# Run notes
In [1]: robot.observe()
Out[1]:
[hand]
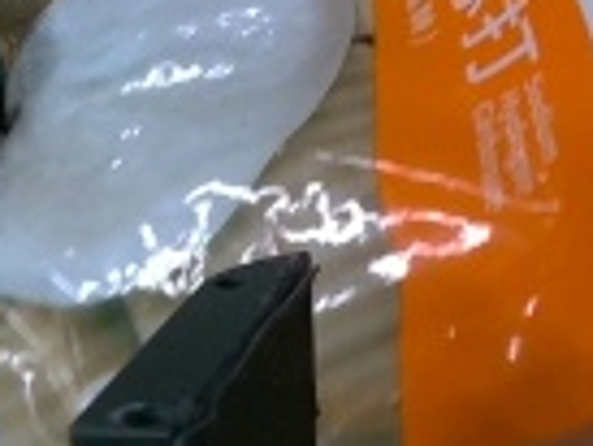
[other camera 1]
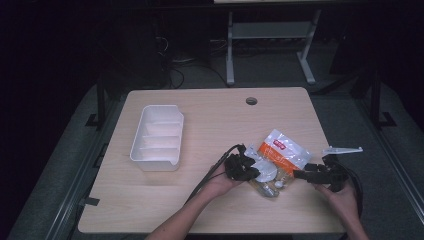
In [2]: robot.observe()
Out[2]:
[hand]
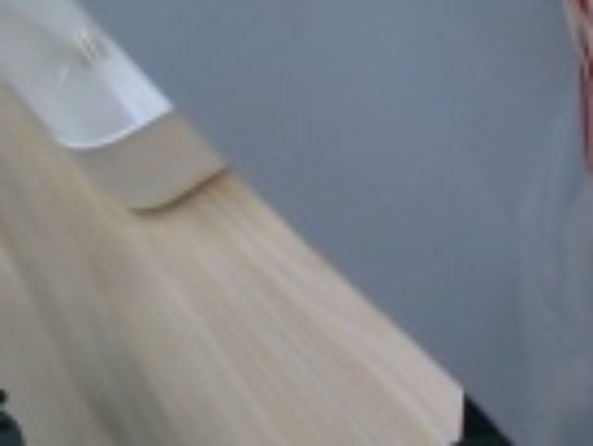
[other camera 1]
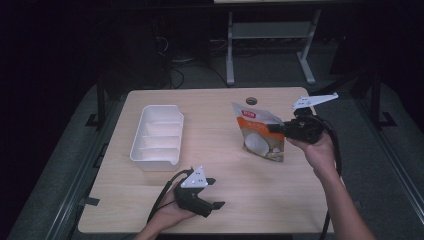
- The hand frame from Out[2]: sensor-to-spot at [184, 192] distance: 16.4 inches
